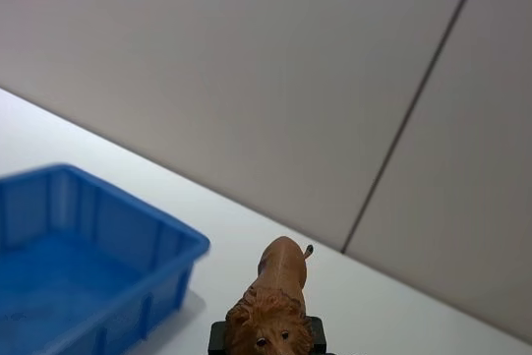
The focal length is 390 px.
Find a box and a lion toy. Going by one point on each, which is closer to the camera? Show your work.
Box: at (90, 293), depth ~ 33.7 cm
Lion toy: at (274, 315), depth ~ 14.6 cm
Comparison: 14.6 < 33.7
Closer: lion toy
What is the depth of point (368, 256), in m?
0.528
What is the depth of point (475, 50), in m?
0.400
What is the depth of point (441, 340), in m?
0.429
